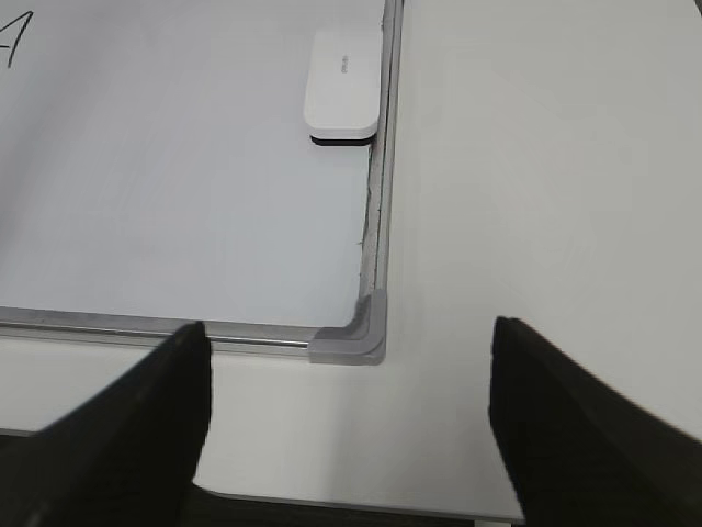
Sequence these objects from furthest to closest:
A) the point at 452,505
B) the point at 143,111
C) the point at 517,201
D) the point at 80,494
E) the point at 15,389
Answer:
1. the point at 143,111
2. the point at 517,201
3. the point at 15,389
4. the point at 452,505
5. the point at 80,494

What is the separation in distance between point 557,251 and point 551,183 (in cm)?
6.5

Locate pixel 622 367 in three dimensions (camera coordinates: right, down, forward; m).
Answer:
(0.172, 0.079, 0.347)

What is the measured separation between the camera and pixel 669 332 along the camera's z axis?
35.8 cm

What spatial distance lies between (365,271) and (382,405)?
94 mm

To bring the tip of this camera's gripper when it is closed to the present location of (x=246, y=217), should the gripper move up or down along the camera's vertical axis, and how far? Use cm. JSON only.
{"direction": "up", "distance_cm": 4.6}

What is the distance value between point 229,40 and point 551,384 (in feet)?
1.758

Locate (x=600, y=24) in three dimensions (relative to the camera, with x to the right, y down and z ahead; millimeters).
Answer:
(246, -218, 542)

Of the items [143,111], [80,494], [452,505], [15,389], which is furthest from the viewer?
[143,111]

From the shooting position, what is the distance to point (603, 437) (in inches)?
2.96

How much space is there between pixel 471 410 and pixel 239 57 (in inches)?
15.50

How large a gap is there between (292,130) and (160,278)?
171 millimetres

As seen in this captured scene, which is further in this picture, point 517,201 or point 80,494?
point 517,201

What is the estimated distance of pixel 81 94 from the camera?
511 mm

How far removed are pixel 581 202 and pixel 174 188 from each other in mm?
325

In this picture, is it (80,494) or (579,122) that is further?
(579,122)

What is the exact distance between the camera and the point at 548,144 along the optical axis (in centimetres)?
45.6

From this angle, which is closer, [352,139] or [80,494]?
[80,494]

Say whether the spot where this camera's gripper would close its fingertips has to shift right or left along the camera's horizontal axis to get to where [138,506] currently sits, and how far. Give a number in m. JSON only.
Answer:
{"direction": "left", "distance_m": 0.031}

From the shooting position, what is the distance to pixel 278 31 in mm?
552

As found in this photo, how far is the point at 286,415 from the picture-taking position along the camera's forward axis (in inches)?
13.36

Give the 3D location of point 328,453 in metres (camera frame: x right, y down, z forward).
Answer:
(-0.015, 0.127, 0.326)

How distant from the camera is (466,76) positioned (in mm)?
509

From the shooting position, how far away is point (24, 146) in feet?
1.558

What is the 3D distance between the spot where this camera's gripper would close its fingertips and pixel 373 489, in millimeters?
225

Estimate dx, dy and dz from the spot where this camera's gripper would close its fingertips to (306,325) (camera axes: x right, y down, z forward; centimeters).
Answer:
(-3.1, 3.0, 24.4)

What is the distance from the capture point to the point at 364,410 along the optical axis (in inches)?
13.36
